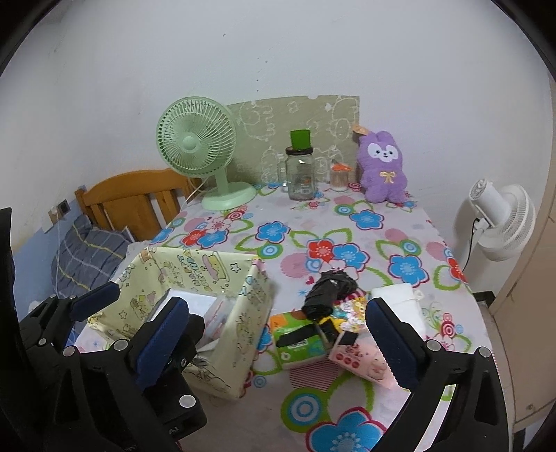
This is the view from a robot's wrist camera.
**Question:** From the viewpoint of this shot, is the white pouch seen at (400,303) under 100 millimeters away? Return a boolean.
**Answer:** False

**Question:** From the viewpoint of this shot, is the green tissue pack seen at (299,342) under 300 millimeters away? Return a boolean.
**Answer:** True

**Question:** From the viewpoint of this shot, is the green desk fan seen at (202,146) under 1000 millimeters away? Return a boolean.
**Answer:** True

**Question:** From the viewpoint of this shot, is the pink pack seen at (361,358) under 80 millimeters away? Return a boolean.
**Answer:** False

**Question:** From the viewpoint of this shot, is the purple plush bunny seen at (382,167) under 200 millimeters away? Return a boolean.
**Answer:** False

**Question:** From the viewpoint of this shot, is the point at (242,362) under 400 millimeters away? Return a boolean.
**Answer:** True

